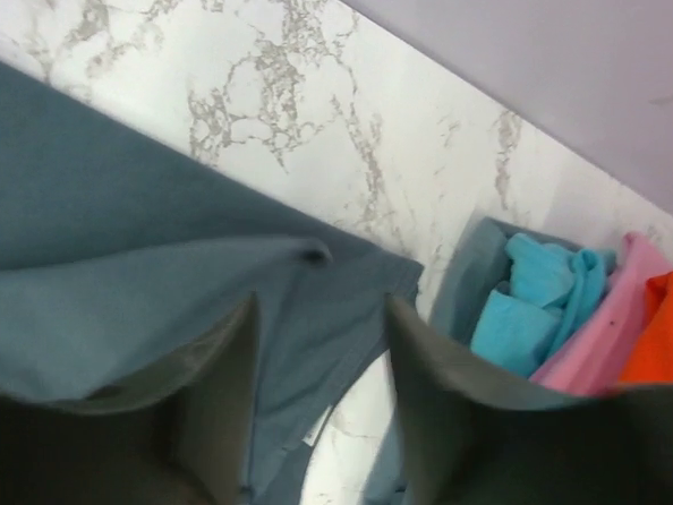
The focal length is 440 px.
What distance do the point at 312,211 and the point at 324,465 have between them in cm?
15.1

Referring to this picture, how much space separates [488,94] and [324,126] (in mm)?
121

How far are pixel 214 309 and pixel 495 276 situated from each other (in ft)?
0.554

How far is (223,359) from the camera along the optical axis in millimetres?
97

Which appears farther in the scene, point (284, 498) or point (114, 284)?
point (284, 498)

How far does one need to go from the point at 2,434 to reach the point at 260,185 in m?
0.223

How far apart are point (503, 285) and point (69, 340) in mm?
243

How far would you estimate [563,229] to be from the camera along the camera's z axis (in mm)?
319

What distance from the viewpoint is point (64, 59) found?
220 millimetres

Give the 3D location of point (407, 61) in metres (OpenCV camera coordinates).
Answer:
(0.045, -0.122, 0.281)

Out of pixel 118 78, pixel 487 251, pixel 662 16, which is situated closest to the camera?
pixel 662 16

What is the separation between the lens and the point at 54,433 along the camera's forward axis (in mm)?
43

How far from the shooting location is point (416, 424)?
9.8cm

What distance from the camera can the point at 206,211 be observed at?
0.242 meters

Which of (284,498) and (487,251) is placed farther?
(487,251)

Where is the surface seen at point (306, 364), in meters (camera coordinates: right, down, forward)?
(-0.017, 0.064, 0.255)

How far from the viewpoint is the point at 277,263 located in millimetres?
254

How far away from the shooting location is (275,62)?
0.836 ft

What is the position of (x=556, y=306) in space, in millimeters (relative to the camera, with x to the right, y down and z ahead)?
(129, 31, 262)

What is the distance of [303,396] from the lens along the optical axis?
0.833 ft

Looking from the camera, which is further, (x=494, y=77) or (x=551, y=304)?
(x=494, y=77)

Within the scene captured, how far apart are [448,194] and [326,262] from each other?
0.311ft

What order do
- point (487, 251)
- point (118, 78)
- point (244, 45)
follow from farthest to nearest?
point (487, 251) > point (244, 45) > point (118, 78)
